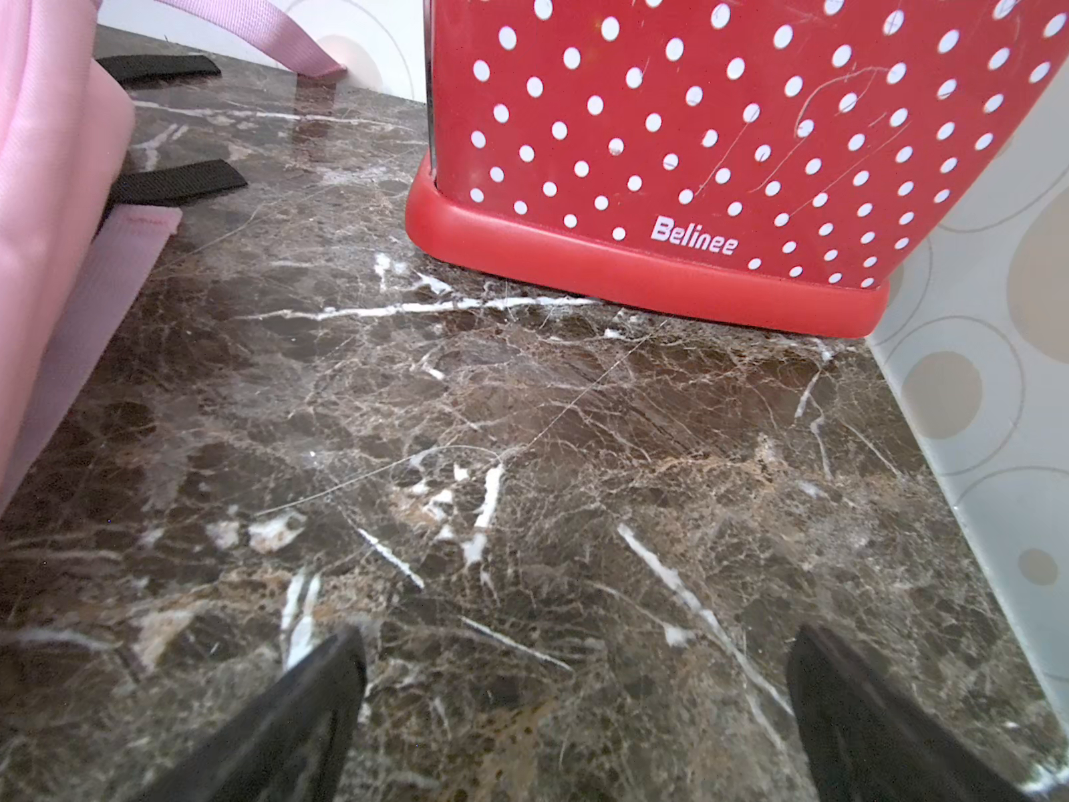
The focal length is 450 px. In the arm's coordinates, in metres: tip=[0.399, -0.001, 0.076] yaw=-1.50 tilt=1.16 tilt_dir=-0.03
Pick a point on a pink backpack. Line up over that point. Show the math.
Pink backpack: pixel (53, 118)
Where the gripper would land: (533, 701)
Gap right in the image ≈ -0.169 m
Gap up in the image ≈ 0.126 m
Image right, in the arm's axes = (cos(yaw), sin(yaw)) = (cos(-1.50), sin(-1.50)) = (0.071, -0.997)
Image up, in the arm's axes = (-sin(yaw), cos(yaw)) = (0.997, 0.071)
Move = gap right · image right + gap up · image up = -0.169 · (0.071, -0.997) + 0.126 · (0.997, 0.071) = (0.114, 0.177) m
Goal = tip + move = (0.399, -0.001) + (0.114, 0.177) = (0.513, 0.176) m
Distance to move = √(0.114² + 0.177²) = 0.211 m
Lined up already (within 0.02 m)? 0.211 ≥ 0.02, so no
